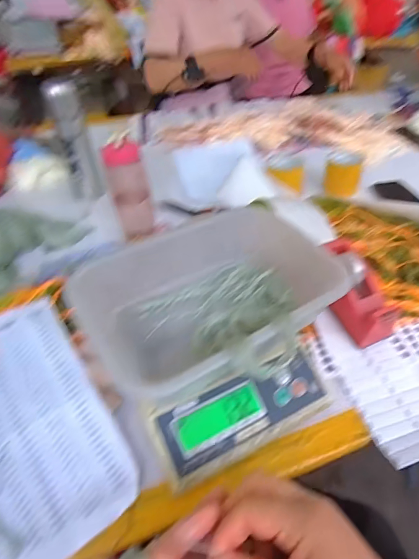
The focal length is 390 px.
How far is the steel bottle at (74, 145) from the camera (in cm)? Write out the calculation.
Endpoints: (55, 77), (92, 199)
Physical size ~ 25.4 cm
Apparent size = sqrt((92 - 55)**2 + (199 - 77)**2) = 127 px
Distance from the camera = focal length * physical size / apparent size = 390 * 25.4 / 127 = 78.0 cm
